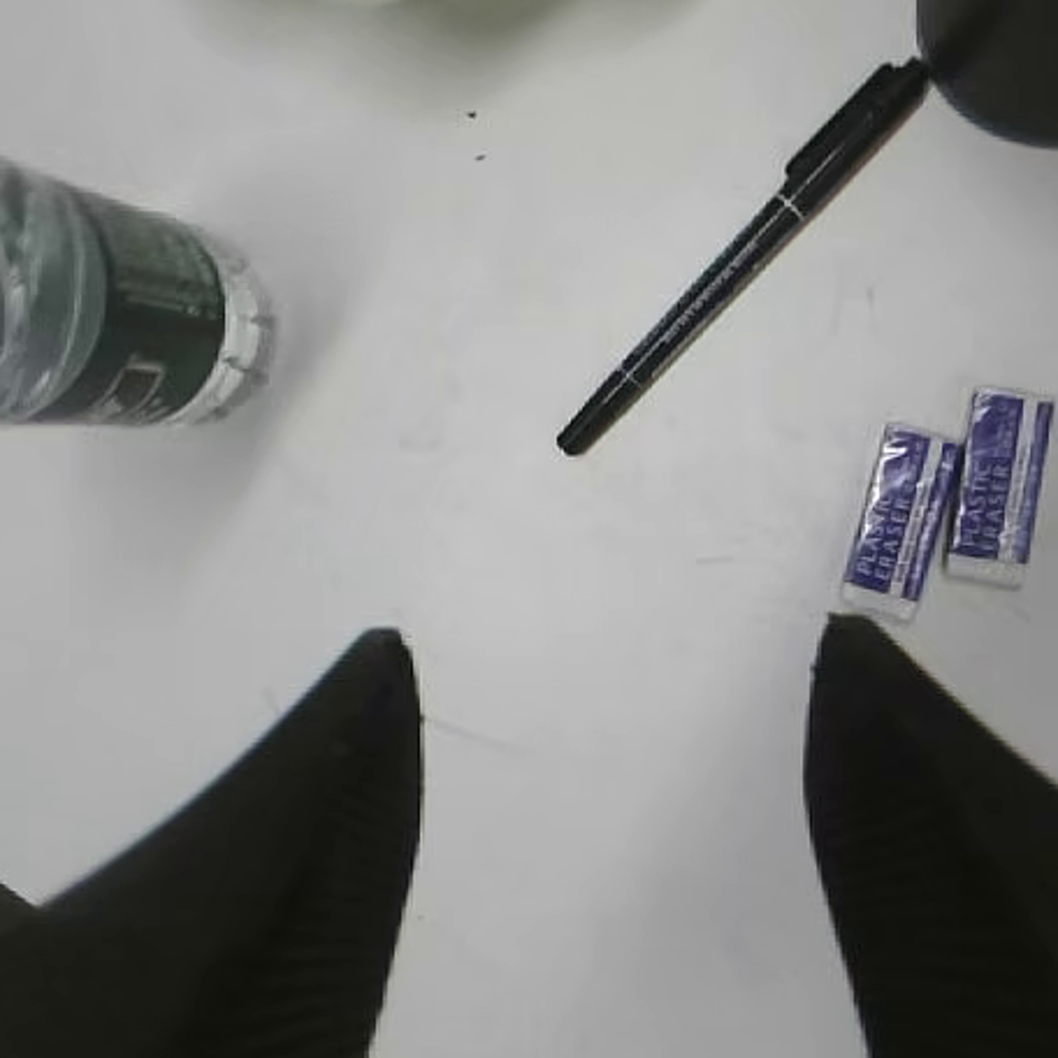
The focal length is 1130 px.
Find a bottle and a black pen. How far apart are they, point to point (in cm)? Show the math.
Bottle: pixel (42, 298), depth ≈ 24.1 cm
Black pen: pixel (866, 121), depth ≈ 31.1 cm
Difference across the image ≈ 19.7 cm
Depth difference = 31.1 - 24.1 = 7.0 cm
Total distance = sqrt(difference across the image^2 + depth difference^2) = sqrt(19.7^2 + 7.0^2) = 20.9 cm
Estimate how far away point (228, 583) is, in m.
0.343
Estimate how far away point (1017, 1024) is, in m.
0.066
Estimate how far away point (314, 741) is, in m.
0.092
